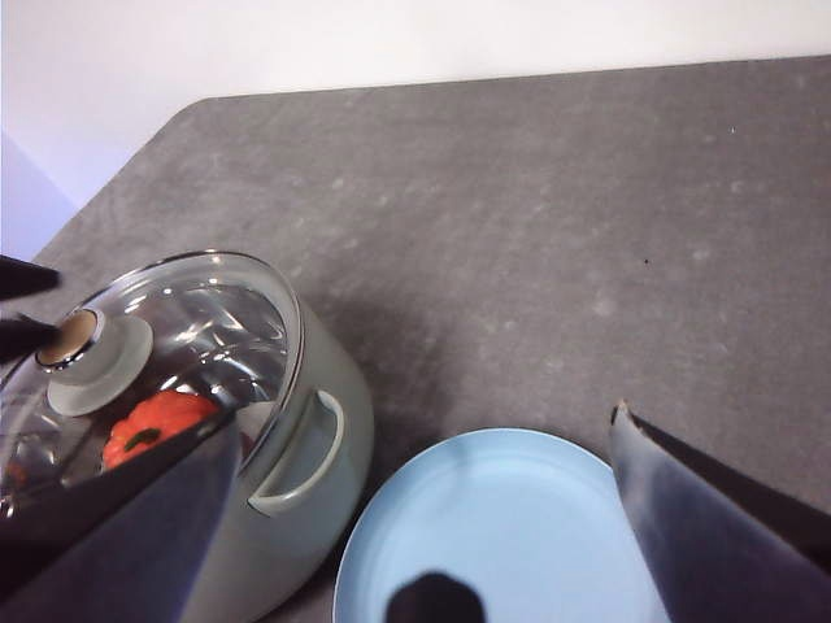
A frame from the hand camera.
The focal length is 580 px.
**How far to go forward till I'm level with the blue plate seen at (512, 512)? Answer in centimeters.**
19.5 cm.

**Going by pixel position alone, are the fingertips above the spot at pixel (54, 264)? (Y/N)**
N.

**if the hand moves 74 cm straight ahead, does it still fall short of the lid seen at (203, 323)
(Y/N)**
N.

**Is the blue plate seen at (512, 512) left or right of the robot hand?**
Right.

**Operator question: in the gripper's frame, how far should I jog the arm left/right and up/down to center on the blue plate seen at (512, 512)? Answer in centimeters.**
Right by 5.7 cm, down by 19.0 cm.

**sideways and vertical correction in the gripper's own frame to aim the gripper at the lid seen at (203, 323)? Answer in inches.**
Left by 6.7 in, down by 4.0 in.

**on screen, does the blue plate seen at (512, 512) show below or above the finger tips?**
Below.

